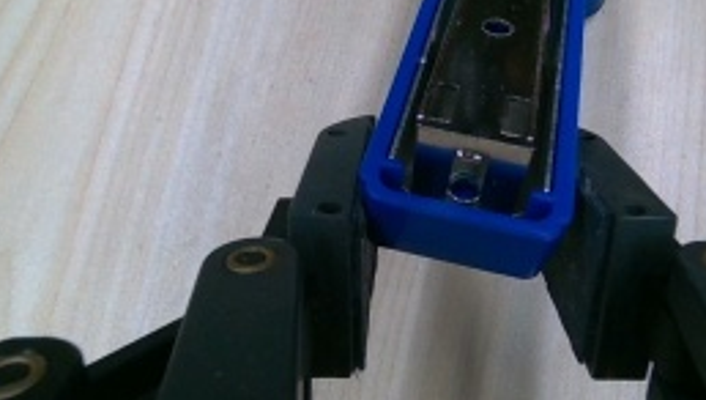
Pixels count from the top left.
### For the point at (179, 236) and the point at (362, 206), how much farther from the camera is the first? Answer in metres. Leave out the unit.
0.066

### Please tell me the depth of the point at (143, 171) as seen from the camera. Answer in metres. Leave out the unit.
0.153

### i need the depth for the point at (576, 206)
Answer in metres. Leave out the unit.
0.082

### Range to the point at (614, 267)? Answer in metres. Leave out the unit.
0.074

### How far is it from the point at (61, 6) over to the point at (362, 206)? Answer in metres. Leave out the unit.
0.131

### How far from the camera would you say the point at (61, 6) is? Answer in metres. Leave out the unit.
0.169

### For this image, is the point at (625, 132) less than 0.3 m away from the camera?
Yes

